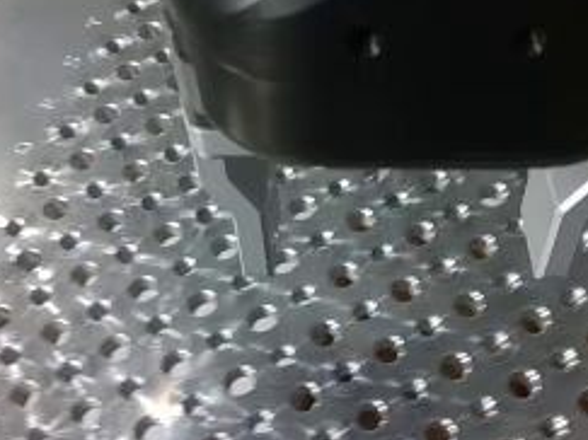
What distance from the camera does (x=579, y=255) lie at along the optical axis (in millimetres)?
225

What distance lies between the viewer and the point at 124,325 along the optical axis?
0.232 meters

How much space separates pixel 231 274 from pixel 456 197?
7.8 cm

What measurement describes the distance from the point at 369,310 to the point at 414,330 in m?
0.016

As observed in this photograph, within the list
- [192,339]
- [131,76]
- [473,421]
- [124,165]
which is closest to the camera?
[473,421]

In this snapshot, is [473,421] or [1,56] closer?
[473,421]

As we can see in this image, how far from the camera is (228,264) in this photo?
0.781 feet

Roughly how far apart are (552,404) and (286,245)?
0.310ft

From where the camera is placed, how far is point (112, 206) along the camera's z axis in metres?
0.253

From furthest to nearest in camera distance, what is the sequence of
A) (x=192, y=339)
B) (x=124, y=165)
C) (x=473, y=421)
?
(x=124, y=165) > (x=192, y=339) > (x=473, y=421)

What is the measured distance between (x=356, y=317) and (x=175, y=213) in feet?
0.233

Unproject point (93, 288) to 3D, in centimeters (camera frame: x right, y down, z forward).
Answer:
(-6.3, 2.2, 24.0)

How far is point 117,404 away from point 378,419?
0.251 feet

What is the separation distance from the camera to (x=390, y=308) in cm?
22.4

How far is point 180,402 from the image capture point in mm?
219

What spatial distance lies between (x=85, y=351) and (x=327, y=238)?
3.23 inches

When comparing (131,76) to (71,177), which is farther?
(131,76)

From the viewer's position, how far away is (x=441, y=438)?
205 millimetres

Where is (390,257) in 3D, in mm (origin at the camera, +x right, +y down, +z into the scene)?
(31, 12, 233)

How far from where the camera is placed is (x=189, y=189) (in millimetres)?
255

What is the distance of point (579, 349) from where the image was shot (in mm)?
211

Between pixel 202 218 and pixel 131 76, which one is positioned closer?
pixel 202 218

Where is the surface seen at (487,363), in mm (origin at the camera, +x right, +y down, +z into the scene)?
(57, 42, 213)
